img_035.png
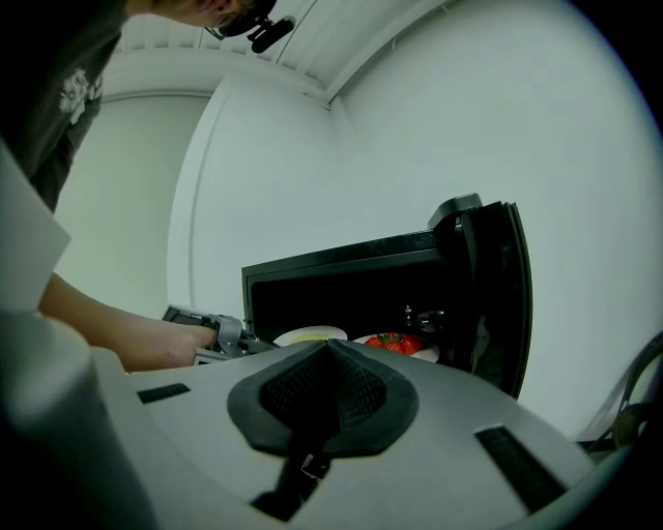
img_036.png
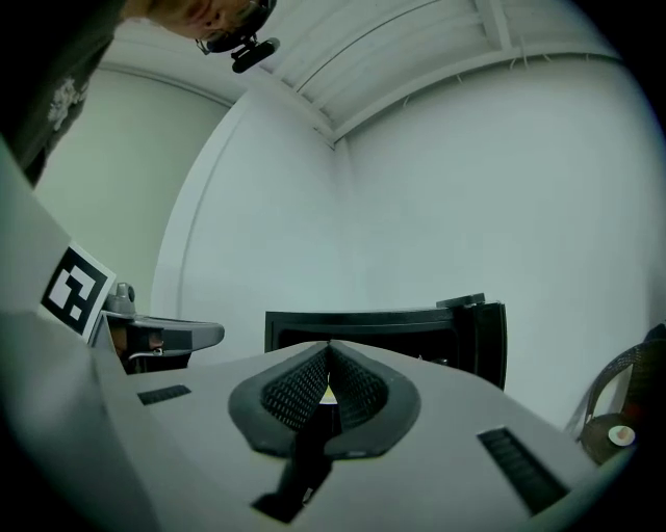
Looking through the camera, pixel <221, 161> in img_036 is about 23.6 in away.
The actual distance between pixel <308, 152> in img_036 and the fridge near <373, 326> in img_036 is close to 52.3 in.
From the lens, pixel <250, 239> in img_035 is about 26.1 in away.
